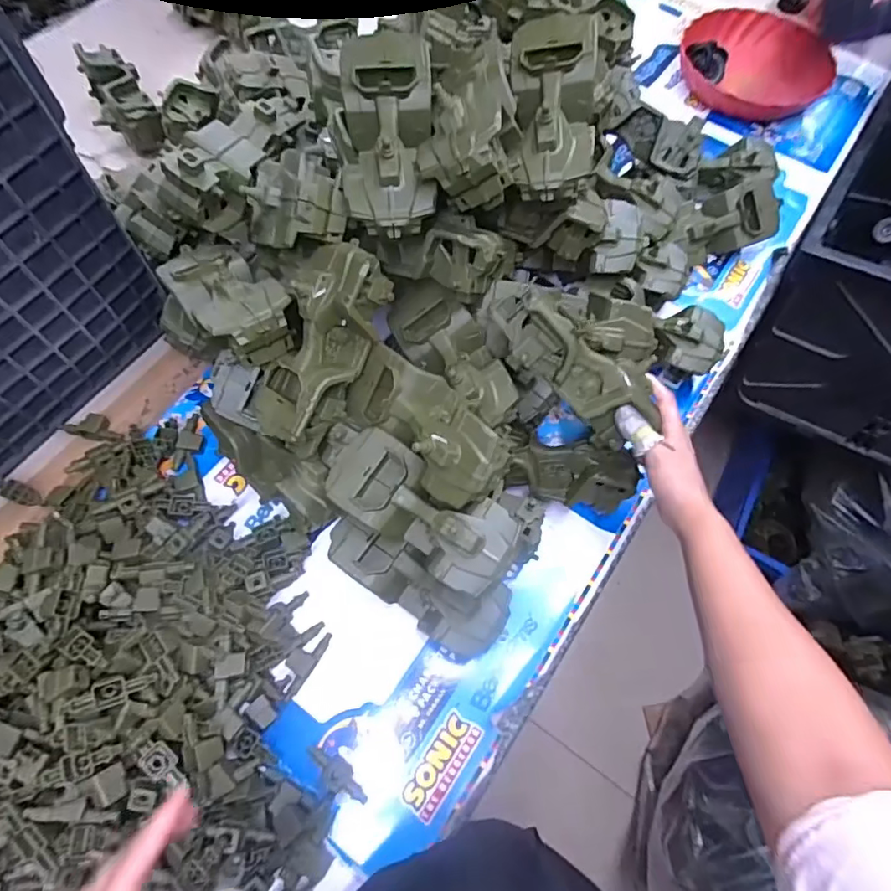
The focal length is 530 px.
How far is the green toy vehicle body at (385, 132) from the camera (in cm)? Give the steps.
Opposite edges: (382, 29), (391, 237)
True size ≈ 18.1 cm
Apparent size = √((391 - 382)² + (237 - 29)²) = 208 px
Distance = focal length × true size / apparent size = 530 × 18.1 / 208 = 46.1 cm
